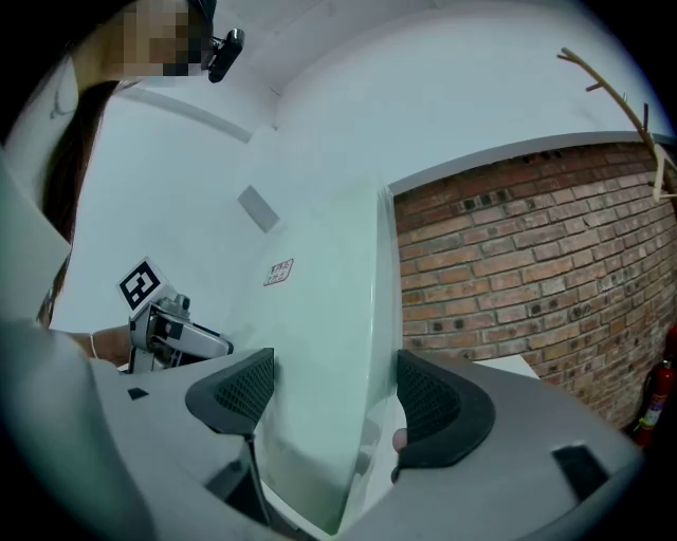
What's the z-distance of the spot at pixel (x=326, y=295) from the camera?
Roughly 0.098 metres

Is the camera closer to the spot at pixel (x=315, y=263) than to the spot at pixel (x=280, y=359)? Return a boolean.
False

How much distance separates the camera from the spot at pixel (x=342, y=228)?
Roughly 0.118 metres

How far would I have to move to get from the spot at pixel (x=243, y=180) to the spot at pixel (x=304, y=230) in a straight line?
Roughly 0.891 metres

